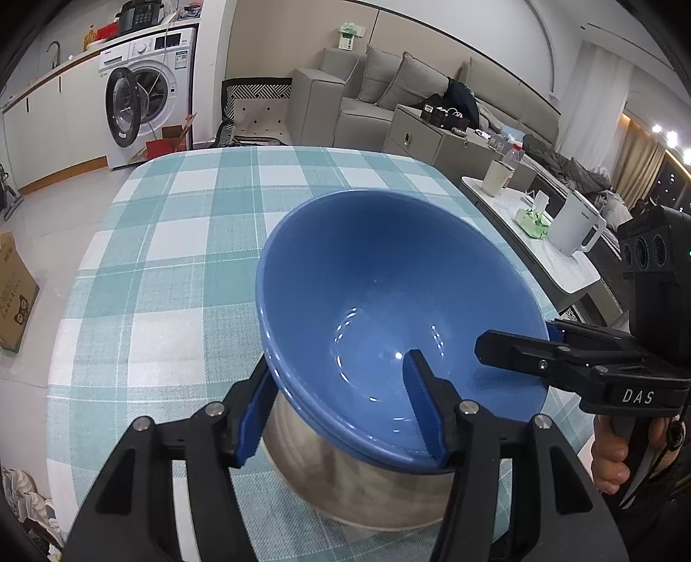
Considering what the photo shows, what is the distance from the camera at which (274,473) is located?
0.151 m

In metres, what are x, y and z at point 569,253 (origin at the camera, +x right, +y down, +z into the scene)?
(0.863, -0.131, 0.732)

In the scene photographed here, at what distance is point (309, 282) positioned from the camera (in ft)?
0.492

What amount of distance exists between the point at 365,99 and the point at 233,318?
1.915 m

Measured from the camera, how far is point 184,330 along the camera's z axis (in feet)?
0.673

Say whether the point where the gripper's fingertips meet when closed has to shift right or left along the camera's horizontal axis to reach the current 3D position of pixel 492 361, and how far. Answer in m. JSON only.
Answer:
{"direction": "right", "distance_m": 0.081}

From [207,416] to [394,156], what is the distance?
65.1 cm

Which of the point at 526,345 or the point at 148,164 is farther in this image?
the point at 148,164

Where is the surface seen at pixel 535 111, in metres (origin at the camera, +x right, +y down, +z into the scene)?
(2.185, -1.997, 1.905)

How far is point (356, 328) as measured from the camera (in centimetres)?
18.3

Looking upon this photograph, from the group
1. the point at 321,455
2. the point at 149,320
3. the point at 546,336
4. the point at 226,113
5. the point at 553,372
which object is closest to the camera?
the point at 553,372

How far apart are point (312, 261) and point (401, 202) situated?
0.078 meters

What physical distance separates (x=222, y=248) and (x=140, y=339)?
13.8 cm

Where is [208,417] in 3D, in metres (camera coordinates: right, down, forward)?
(-0.042, 0.041, 0.068)

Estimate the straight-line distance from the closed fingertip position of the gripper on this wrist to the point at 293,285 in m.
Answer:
0.044

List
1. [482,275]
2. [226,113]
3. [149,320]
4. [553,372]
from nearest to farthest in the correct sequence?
[553,372], [482,275], [149,320], [226,113]

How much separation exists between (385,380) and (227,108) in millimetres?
2171

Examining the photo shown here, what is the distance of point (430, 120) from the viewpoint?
871mm

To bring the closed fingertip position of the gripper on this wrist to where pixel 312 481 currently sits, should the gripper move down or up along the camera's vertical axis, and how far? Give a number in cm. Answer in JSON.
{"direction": "down", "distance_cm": 8.6}

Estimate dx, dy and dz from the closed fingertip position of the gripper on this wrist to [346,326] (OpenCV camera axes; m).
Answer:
(0.002, -0.008, 0.049)

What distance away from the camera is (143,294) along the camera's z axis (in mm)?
215

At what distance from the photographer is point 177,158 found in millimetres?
403

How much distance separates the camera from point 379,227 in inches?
7.14

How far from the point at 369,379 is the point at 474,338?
0.081m

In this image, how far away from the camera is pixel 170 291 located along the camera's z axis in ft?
0.742

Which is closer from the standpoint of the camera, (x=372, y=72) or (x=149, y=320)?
(x=149, y=320)
